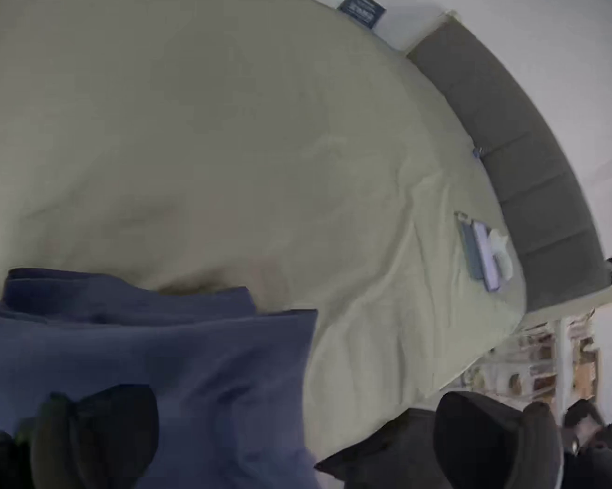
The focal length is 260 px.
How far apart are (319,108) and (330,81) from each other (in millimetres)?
107

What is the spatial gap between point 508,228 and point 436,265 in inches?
19.37

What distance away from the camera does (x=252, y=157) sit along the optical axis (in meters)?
0.23

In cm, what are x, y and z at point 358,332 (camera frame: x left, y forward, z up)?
(-4.9, 23.5, -8.2)

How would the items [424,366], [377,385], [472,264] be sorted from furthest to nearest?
[472,264] > [424,366] > [377,385]

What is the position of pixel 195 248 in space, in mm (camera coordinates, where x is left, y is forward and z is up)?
(75, 170, -2)

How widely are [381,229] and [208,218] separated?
20.2cm

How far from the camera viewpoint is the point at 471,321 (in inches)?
15.23

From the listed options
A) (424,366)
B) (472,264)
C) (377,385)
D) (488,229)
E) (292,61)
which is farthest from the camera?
(488,229)

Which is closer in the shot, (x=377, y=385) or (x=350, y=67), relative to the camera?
(x=377, y=385)

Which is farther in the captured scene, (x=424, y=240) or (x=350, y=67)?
(x=350, y=67)

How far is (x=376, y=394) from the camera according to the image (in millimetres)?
223

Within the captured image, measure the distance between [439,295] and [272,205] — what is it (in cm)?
27.0

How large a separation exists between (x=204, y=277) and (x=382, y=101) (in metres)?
0.48

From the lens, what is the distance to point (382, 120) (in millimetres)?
420

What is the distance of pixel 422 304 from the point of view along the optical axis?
0.31 metres

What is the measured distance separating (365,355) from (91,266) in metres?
0.24

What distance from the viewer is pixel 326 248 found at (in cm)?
24.3

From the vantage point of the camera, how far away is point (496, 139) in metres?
0.65

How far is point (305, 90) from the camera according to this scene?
0.33 metres

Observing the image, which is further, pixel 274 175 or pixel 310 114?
pixel 310 114

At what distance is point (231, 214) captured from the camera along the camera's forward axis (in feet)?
0.65

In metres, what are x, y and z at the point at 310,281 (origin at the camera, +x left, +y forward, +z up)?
(-0.004, 0.219, -0.031)
